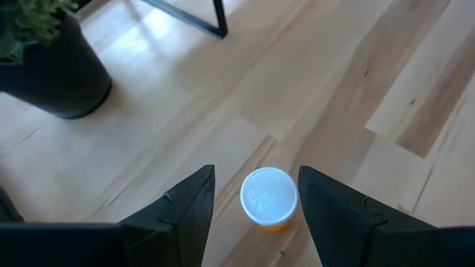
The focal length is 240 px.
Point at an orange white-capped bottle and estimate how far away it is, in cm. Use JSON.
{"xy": [269, 196], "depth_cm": 11.0}
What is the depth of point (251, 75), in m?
0.219
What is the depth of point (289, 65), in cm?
21.9
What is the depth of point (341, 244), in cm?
7.2
